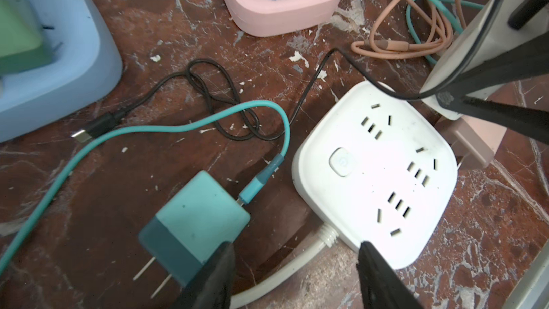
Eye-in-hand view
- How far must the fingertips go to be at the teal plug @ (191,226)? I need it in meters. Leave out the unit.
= 0.062
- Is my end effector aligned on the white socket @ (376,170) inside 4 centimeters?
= no
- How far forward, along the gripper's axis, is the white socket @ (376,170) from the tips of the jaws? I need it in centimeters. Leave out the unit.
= 5.7
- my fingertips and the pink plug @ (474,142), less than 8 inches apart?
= yes
